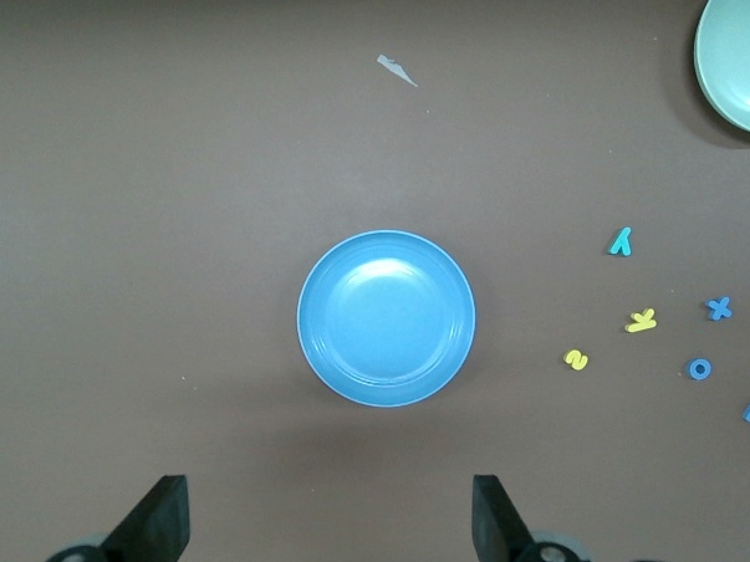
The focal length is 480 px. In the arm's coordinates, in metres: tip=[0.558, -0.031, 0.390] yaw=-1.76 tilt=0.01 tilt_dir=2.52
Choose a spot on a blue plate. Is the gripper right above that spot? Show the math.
Blue plate: pixel (387, 304)
Where the gripper would land: (355, 325)
Error right in the image ≈ 0.037 m
Error up in the image ≈ 0.022 m
Image right, in the arm's axes = (cos(yaw), sin(yaw)) = (cos(-1.76), sin(-1.76)) = (-0.188, -0.982)
Image up, in the arm's axes = (-sin(yaw), cos(yaw)) = (0.982, -0.188)
Move = error right × image right + error up × image up = 0.037 × (-0.188, -0.982) + 0.022 × (0.982, -0.188) = (0.015, -0.040) m
Goal = tip + move = (0.558, -0.031) + (0.015, -0.040) = (0.573, -0.071) m
Length of the move = √(0.015² + (-0.040)²) = 0.043 m
Lined up (within 0.02 m)? 0.043 ≥ 0.02, so no
